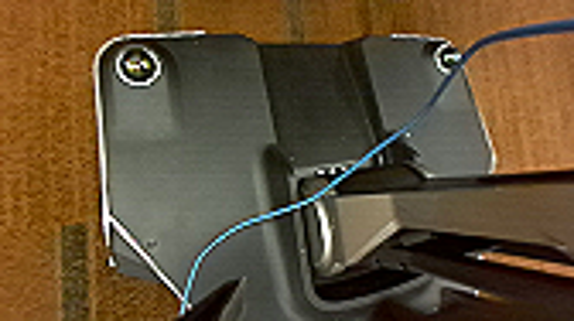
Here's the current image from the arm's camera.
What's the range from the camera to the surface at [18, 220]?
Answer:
58.5 centimeters
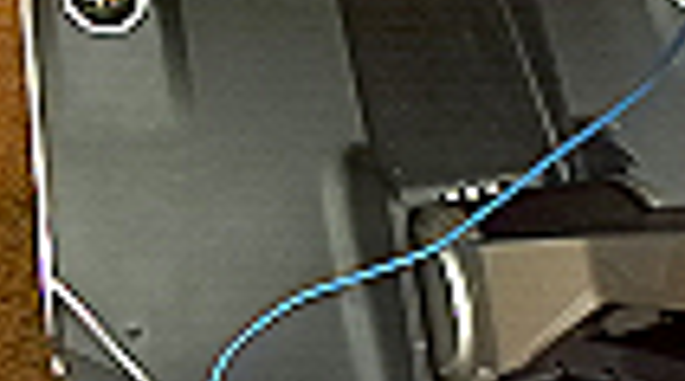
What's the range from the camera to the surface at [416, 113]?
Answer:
47.6 centimeters
